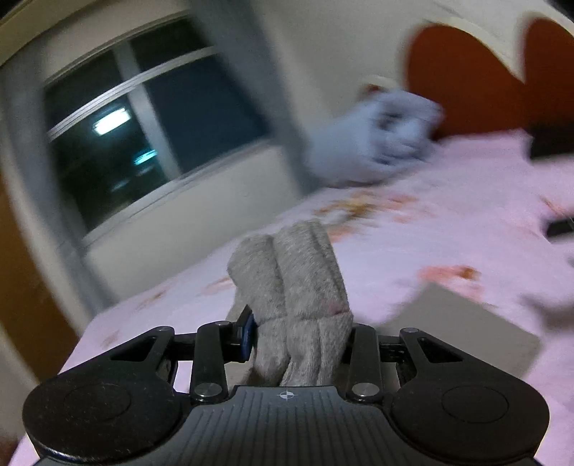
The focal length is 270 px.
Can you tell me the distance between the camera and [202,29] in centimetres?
143.1

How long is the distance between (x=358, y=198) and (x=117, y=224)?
1.511 metres

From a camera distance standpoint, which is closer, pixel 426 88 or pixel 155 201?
pixel 426 88

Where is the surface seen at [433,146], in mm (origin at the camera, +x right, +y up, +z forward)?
(620, 442, 980)

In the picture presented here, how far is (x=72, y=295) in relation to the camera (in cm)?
139.9

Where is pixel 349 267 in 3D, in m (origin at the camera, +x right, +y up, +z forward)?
(0.114, -0.034, 0.495)

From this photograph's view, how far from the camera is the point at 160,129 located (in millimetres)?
1568

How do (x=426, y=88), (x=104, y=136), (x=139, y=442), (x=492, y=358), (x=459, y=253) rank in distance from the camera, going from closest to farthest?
1. (x=139, y=442)
2. (x=492, y=358)
3. (x=459, y=253)
4. (x=426, y=88)
5. (x=104, y=136)

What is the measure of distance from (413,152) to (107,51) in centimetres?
224.6

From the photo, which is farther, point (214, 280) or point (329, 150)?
point (329, 150)

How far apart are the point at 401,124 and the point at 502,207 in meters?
0.675

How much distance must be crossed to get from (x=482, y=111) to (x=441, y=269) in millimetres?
930

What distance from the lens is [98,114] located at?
4.541 ft

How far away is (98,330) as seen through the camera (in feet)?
3.053

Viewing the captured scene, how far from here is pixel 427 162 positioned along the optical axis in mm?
932

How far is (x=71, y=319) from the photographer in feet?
4.606

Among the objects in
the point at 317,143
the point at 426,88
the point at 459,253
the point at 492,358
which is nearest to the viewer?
the point at 492,358

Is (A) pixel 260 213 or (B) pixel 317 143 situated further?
(A) pixel 260 213

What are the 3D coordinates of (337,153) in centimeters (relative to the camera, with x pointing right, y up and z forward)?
(20.4, 40.0, 106.6)

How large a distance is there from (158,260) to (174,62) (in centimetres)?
144.7

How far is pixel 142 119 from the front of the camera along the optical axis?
59.57 inches

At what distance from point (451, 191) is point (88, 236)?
1993 mm

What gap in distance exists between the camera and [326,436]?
0.155ft
